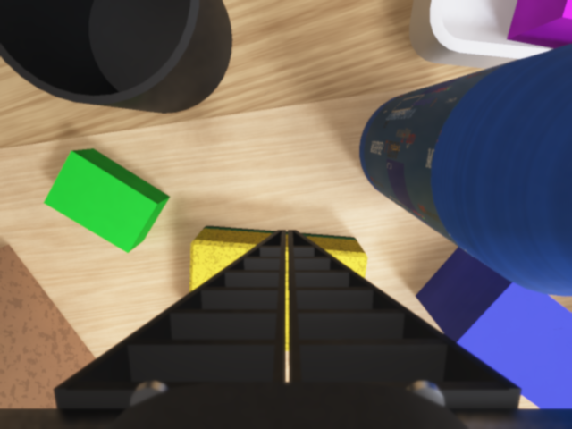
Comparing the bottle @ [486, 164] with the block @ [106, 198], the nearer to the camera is the bottle.
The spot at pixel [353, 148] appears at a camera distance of 21.9 centimetres.
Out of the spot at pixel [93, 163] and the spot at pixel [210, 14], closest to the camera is the spot at pixel [210, 14].
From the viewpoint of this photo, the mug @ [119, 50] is 20.5 centimetres away.
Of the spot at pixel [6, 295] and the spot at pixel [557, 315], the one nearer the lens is the spot at pixel [557, 315].
